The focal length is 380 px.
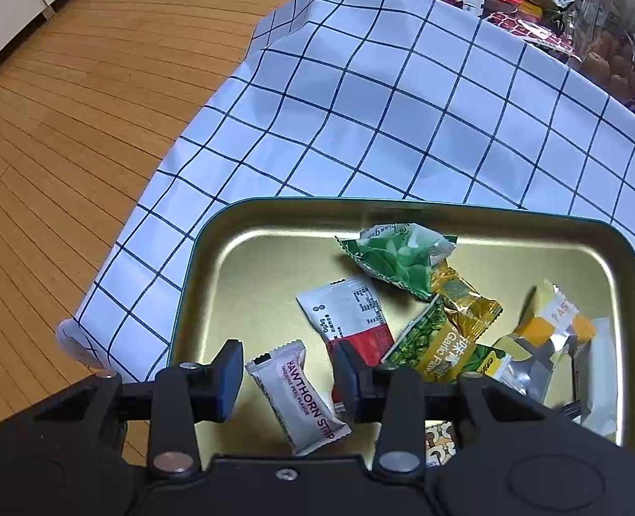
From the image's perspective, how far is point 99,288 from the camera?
0.852 ft

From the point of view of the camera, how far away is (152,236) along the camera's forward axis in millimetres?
271

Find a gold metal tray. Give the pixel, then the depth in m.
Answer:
(202,274), 0.243 m

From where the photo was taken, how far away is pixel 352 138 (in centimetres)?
28.7

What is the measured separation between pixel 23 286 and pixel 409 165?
75.6cm

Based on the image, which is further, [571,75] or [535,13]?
[535,13]

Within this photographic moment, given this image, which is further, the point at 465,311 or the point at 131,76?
the point at 131,76

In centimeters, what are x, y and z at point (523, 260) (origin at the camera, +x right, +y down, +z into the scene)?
(14.6, 0.1, 24.4)

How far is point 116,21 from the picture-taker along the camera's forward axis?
953 millimetres

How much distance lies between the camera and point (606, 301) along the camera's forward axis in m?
0.226

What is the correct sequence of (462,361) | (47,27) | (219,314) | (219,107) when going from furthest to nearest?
(47,27) > (219,107) > (219,314) > (462,361)

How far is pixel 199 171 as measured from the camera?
0.291m

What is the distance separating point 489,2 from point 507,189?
0.730 feet

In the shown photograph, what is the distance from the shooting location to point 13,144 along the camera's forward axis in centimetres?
78.4

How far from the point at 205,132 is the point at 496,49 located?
0.840 feet

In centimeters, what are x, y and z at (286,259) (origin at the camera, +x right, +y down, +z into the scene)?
(-2.1, 0.1, 25.6)

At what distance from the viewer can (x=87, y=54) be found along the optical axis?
0.895 m

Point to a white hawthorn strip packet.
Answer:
[297,400]

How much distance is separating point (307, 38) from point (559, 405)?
0.336 meters
